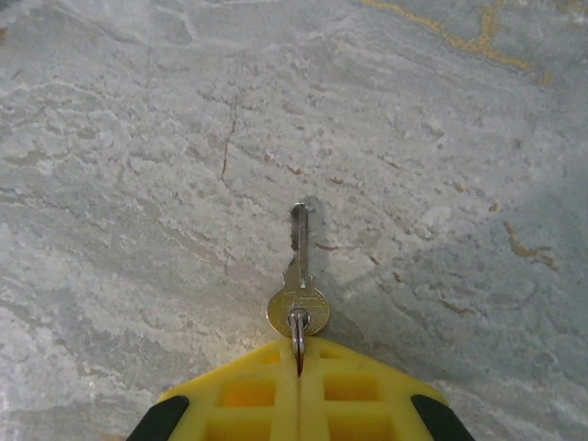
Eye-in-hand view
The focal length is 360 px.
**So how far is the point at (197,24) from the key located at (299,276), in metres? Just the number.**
0.070

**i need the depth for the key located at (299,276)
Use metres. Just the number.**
0.093

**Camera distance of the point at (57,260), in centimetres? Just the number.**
10.3

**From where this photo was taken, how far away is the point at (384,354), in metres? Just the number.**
0.091

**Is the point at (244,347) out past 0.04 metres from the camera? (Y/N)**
Y

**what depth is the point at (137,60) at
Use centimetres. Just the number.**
9.4

